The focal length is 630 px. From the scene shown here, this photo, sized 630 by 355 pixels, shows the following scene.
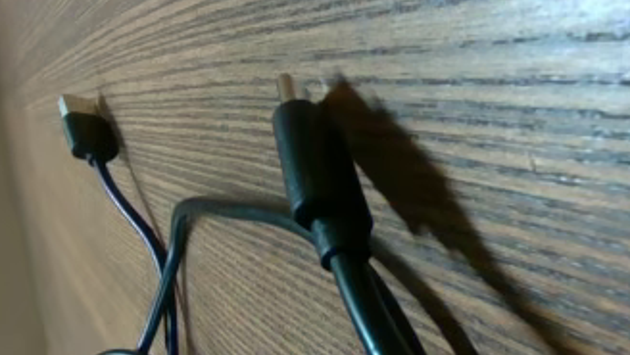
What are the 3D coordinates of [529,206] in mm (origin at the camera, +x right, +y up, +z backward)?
(19, -3, -57)

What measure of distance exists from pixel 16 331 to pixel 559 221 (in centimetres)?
70.2

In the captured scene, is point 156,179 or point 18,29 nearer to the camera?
point 156,179

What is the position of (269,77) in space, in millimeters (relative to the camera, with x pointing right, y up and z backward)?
(-7, 15, -96)

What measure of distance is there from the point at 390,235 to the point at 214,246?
65mm

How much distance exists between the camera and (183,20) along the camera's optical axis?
4.88 inches

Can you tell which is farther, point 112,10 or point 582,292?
point 112,10

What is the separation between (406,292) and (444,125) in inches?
0.90

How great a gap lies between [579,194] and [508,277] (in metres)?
0.013

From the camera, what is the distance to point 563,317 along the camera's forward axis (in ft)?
0.183

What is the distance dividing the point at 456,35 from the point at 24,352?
2.298 feet

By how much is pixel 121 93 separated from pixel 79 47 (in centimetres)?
5.7

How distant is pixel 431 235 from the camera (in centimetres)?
7.0

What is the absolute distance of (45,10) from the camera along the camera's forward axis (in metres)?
0.280

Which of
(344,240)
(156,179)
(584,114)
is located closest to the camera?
(584,114)

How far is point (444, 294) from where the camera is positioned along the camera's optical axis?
0.070 metres

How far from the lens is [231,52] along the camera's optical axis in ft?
0.348

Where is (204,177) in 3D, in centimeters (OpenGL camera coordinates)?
(-2.3, 0.0, -13.0)

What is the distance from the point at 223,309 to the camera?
0.135m

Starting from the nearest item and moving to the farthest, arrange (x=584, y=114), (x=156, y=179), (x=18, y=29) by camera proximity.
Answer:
(x=584, y=114)
(x=156, y=179)
(x=18, y=29)

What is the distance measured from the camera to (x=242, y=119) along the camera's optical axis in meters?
0.107

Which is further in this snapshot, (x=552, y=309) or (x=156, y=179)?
(x=156, y=179)

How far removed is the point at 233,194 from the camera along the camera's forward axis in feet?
0.386
